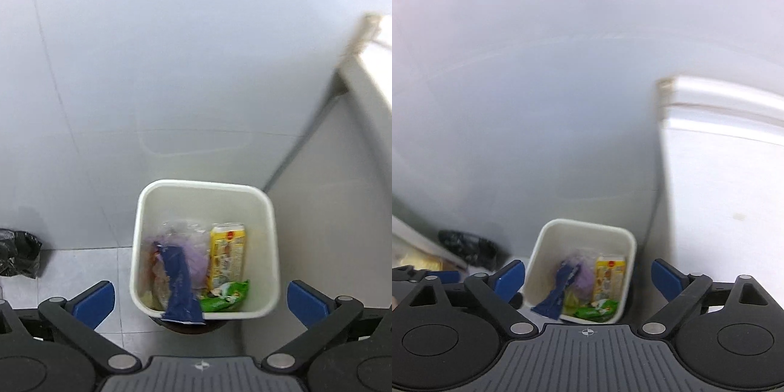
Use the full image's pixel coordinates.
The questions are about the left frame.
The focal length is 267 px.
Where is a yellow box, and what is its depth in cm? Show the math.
Pixel: (228, 253)
Opposite edges: (224, 282), (229, 223)
Apparent span = √((229 - 224)² + (282 - 223)²) = 59 px
True span ≈ 11.9 cm
Depth = focal length × true span / apparent span = 267 × 11.9 / 59 = 53.9 cm
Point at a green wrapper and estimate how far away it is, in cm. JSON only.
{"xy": [227, 293], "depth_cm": 48.8}
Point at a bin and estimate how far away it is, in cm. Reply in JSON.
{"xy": [145, 207], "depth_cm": 43.5}
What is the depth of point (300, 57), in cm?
24.1
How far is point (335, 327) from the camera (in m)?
0.073
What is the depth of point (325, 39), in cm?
21.5
